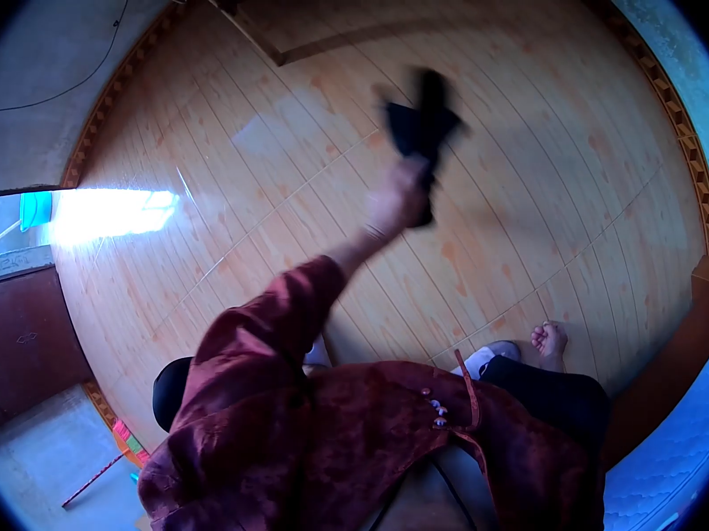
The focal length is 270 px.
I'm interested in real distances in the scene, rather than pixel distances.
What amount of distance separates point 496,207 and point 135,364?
144.9cm

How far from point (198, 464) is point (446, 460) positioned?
21.6 centimetres

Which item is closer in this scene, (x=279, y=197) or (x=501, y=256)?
(x=501, y=256)

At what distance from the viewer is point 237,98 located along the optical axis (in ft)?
1.931

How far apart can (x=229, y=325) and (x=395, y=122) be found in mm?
397

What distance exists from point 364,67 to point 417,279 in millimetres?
514

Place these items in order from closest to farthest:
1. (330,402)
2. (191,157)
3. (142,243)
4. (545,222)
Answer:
(330,402) < (545,222) < (191,157) < (142,243)

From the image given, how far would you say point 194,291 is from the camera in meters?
0.712

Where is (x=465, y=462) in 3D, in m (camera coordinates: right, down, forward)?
(0.108, 0.191, 0.196)

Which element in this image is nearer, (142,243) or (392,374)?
(392,374)

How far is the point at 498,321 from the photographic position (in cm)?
56.7

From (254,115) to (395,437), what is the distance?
729 millimetres

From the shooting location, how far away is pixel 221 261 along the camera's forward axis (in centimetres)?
67.5

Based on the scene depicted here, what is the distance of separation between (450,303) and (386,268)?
164mm

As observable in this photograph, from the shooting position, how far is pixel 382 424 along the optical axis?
0.735ft

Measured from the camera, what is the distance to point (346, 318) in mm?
630

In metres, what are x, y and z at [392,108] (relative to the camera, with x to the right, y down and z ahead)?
(0.067, -0.271, 0.410)

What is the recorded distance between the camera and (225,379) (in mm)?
217

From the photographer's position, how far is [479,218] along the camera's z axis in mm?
537

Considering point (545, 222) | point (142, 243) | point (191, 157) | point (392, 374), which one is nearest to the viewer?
point (392, 374)

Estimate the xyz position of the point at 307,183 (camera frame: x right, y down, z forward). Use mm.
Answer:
(-106, -187, 596)

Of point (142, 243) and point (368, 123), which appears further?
point (142, 243)

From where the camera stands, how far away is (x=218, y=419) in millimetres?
163
